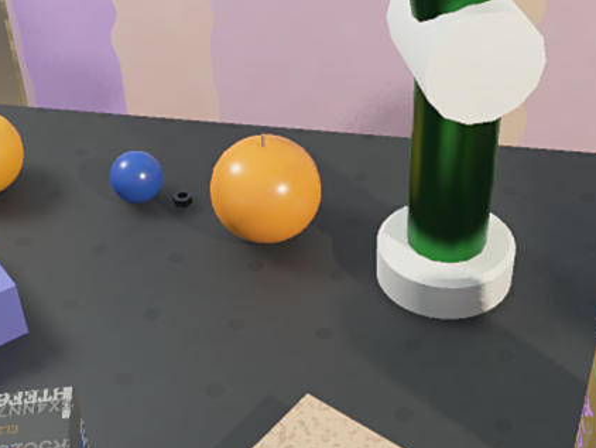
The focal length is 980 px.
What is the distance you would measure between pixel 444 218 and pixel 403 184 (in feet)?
0.498

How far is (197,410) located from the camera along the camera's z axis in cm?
59.5

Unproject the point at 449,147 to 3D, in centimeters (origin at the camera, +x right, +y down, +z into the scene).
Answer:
(9.0, -4.5, 58.5)

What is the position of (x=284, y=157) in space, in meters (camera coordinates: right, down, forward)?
(-0.009, -0.046, 0.677)

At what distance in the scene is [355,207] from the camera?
29.39 inches

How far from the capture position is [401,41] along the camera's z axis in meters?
0.567

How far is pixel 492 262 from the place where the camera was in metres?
0.640

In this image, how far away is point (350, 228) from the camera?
0.727m

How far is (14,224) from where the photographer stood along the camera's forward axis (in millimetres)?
741

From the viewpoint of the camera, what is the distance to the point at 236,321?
0.653m

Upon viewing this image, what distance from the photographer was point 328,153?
2.635ft

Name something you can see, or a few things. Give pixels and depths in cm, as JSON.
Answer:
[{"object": "ball", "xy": [136, 177], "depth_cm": 73.0}]

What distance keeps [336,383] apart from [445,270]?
102mm
